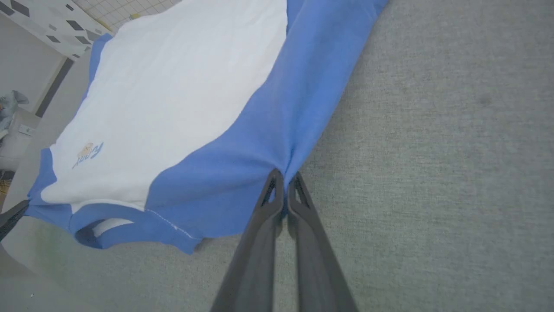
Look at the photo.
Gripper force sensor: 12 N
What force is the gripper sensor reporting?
The gripper force sensor reports 12 N.
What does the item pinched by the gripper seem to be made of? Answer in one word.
Fabric
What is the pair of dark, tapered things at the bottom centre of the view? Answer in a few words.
The gripper's jaws
Camera-to-surface at x=360, y=174 range? In millimetres, please.
~146 mm
Please determine whether the surface at x=479, y=300 is closer to the camera than the surface at x=379, y=105. (Y/N)
Y
Pick the nearer of the surface at x=400, y=271 and the garment at x=181, y=99.
the surface at x=400, y=271
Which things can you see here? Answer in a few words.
A garment, gripper jaws, a grey surface
how about the surface at x=459, y=54, is it farther than 90 mm from the camera
(Y/N)
Y
